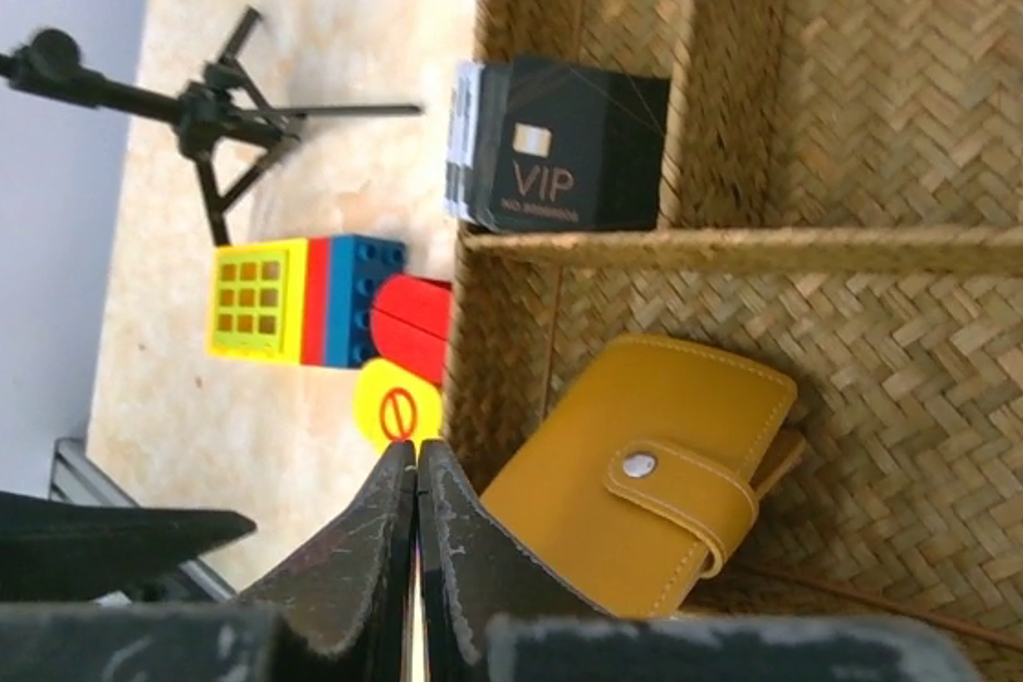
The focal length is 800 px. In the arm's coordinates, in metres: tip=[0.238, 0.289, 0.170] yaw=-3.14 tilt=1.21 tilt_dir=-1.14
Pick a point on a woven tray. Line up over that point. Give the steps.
Woven tray: at (939, 61)
Where the gripper would land: (697, 460)
Error right in the image ≈ 0.057 m
Error up in the image ≈ 0.114 m
Image right, in the arm's axes = (cos(yaw), sin(yaw)) = (cos(-3.14), sin(-3.14)) = (-1.000, -0.002)
Image up, in the arm's axes = (-sin(yaw), cos(yaw)) = (0.002, -1.000)
Move = error right × image right + error up × image up = 0.057 × (-1.000, -0.002) + 0.114 × (0.002, -1.000) = (-0.057, -0.114) m
Goal = tip + move = (0.238, 0.289) + (-0.057, -0.114) = (0.181, 0.175) m
Distance to move = √((-0.057)² + (-0.114)²) = 0.127 m
Lined up to begin with (within 0.02 m)? 0.127 ≥ 0.02, so no
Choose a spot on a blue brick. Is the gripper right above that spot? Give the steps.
Blue brick: at (367, 259)
Where the gripper would land: (697, 460)
Error right in the image ≈ -0.175 m
Error up in the image ≈ 0.094 m
Image right, in the arm's axes = (cos(yaw), sin(yaw)) = (cos(-3.14), sin(-3.14)) = (-1.000, -0.002)
Image up, in the arm's axes = (-sin(yaw), cos(yaw)) = (0.002, -1.000)
Move = error right × image right + error up × image up = -0.175 × (-1.000, -0.002) + 0.094 × (0.002, -1.000) = (0.175, -0.094) m
Goal = tip + move = (0.238, 0.289) + (0.175, -0.094) = (0.413, 0.195) m
Distance to move = √(0.175² + (-0.094)²) = 0.199 m
Lined up (within 0.02 m)? 0.199 ≥ 0.02, so no
